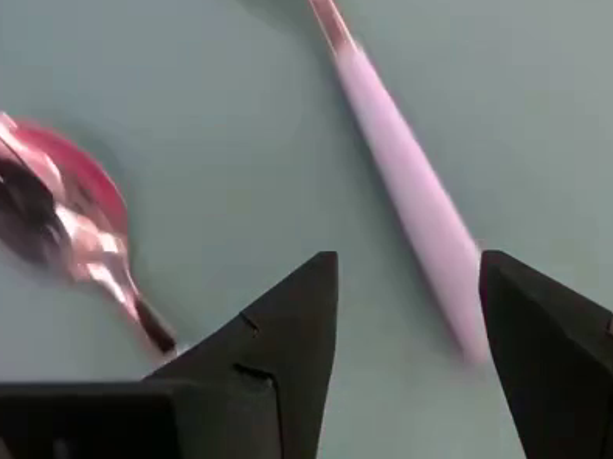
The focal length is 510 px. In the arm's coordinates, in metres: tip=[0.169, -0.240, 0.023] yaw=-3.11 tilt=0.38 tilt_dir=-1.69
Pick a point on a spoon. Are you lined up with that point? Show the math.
Spoon: pixel (42, 196)
Where the gripper would land: (402, 268)
Gap right in the image ~ -0.094 m
Gap up in the image ~ 0.020 m
Image right, in the arm's axes = (cos(yaw), sin(yaw)) = (cos(-3.11), sin(-3.11)) = (-1.000, -0.032)
Image up, in the arm's axes = (-sin(yaw), cos(yaw)) = (0.032, -1.000)
Move = gap right * image right + gap up * image up = -0.094 * (-1.000, -0.032) + 0.020 * (0.032, -1.000) = (0.095, -0.017) m
New position = tip + move = (0.169, -0.240) + (0.095, -0.017) = (0.264, -0.257) m
Distance to move = sqrt(0.095**2 + (-0.017)**2) = 0.097 m
Lined up (within 0.02 m)? 0.097 >= 0.02, so no
